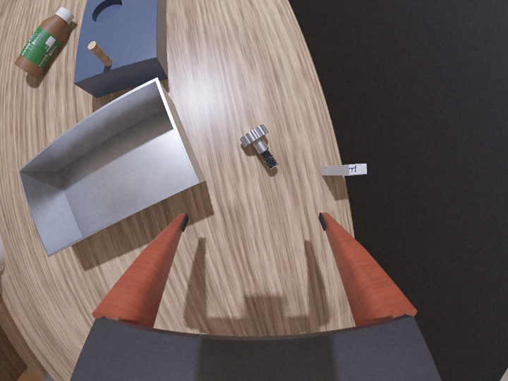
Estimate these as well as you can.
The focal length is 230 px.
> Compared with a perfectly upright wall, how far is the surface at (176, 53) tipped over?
about 90 deg
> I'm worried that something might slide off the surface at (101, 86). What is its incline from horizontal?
about 90 deg
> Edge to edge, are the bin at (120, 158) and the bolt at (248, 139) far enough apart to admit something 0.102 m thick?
nope
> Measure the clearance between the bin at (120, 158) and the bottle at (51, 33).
about 0.138 m
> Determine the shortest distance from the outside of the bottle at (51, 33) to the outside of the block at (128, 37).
about 0.041 m
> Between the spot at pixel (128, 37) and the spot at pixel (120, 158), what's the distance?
about 0.130 m
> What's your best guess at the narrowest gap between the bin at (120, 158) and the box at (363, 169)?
about 0.130 m
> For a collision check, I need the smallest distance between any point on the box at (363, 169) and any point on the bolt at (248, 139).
about 0.055 m
